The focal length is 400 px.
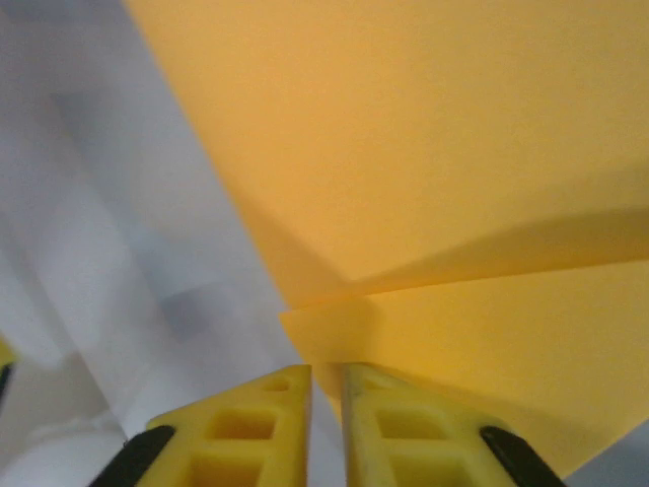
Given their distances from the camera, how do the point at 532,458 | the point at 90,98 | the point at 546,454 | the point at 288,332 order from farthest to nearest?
the point at 90,98 → the point at 288,332 → the point at 546,454 → the point at 532,458

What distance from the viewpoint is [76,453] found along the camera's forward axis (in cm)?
50.0

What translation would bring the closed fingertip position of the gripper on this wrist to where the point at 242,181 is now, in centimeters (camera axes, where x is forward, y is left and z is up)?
(1.9, 2.4, 5.1)

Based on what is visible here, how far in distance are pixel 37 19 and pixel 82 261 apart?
0.558 feet

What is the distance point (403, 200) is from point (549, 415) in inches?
1.93

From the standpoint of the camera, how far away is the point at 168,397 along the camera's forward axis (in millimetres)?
273

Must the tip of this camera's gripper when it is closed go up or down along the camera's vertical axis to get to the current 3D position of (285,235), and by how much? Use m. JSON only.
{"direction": "up", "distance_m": 0.036}

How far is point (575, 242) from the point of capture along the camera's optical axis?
0.062m

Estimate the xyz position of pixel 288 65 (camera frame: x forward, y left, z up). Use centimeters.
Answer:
(8.6, 0.7, 3.9)

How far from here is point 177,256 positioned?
0.167 meters

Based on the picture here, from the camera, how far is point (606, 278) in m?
0.060

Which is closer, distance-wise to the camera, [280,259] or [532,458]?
[532,458]

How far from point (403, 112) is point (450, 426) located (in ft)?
0.183

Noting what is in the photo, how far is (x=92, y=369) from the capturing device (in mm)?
482

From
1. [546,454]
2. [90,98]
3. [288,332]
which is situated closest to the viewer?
[546,454]

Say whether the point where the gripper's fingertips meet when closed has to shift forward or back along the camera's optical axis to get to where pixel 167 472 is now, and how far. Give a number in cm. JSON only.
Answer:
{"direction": "back", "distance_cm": 3.9}

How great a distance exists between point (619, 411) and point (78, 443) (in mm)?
611

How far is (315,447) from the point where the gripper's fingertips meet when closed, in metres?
0.069

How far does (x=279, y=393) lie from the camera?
76 millimetres

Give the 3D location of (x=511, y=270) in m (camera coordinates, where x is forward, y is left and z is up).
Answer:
(0.070, -0.033, -0.005)

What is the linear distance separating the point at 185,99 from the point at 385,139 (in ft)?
0.226

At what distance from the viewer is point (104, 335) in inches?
13.45

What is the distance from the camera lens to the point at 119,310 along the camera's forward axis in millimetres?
272

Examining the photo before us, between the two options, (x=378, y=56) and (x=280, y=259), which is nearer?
(x=378, y=56)

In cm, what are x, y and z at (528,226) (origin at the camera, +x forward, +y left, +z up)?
(6.6, -3.4, 0.3)

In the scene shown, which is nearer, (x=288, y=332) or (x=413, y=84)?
(x=413, y=84)

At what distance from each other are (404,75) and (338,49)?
15 mm
